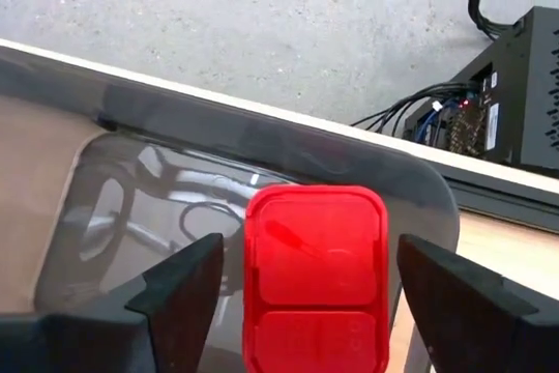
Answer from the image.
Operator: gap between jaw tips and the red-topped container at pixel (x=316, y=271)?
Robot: 1.0 centimetres
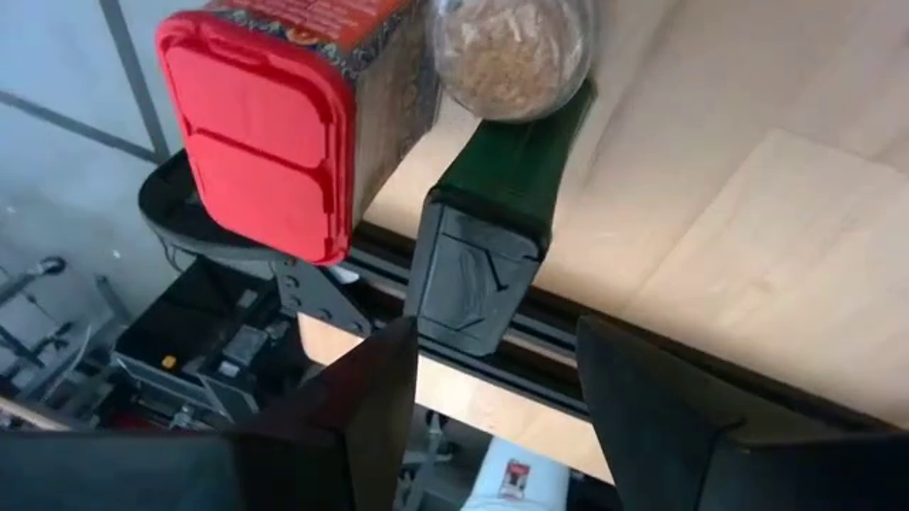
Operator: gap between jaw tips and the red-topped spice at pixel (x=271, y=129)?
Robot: 7.0 centimetres
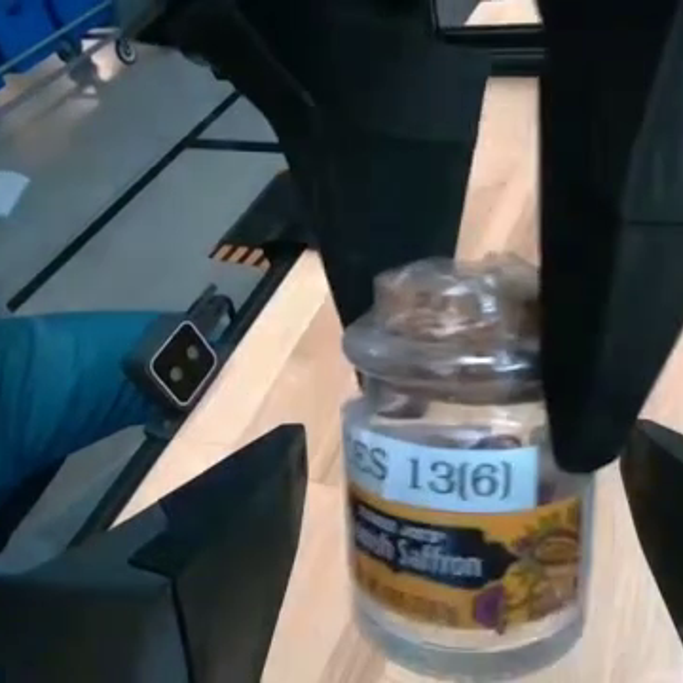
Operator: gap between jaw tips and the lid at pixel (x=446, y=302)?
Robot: 3.6 centimetres
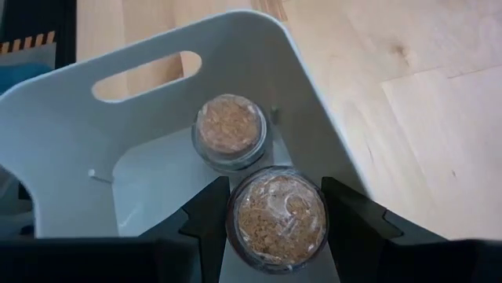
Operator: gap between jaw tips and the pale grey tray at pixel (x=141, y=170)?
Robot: 11.4 centimetres
